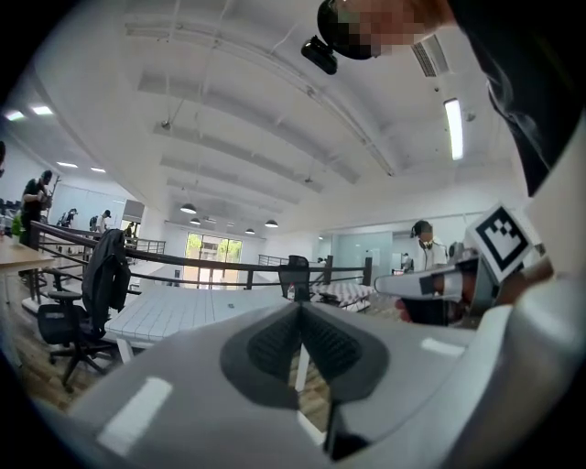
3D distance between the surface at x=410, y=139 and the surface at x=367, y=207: 2092 mm.
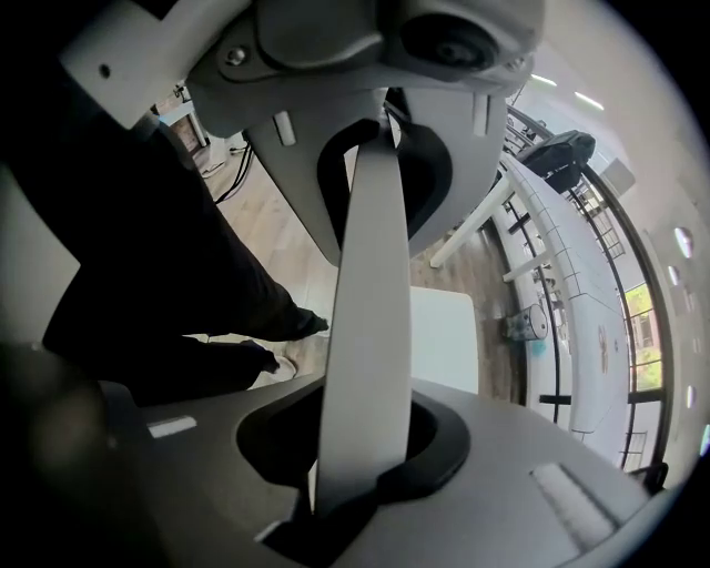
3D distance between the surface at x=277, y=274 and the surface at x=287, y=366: 497 mm.
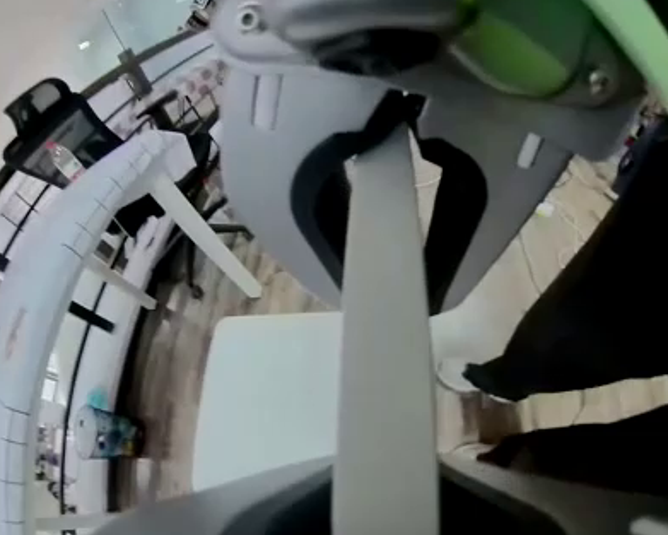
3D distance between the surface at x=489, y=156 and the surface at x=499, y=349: 902 mm.
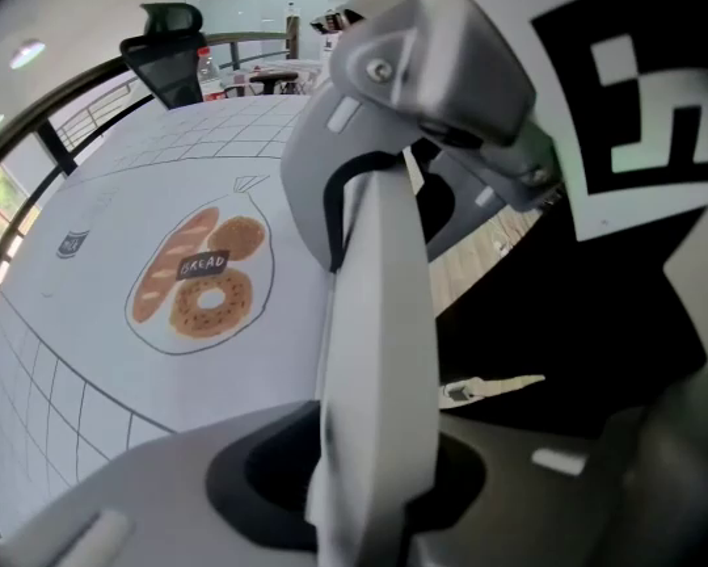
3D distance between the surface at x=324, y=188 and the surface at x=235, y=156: 237 mm.
